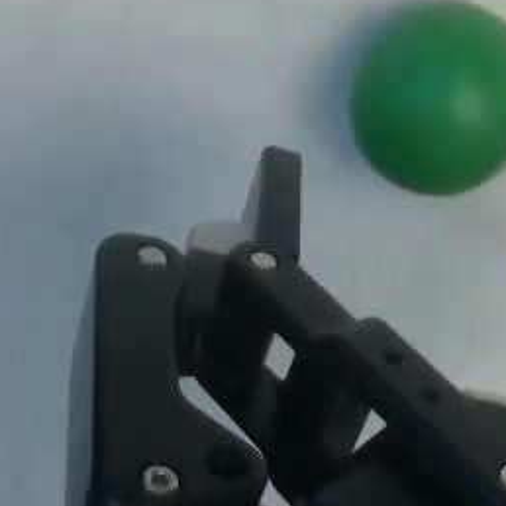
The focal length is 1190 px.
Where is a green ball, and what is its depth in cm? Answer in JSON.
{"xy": [446, 77], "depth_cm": 26.0}
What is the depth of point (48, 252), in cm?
33.2
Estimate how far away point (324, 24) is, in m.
0.29
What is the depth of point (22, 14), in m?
0.29
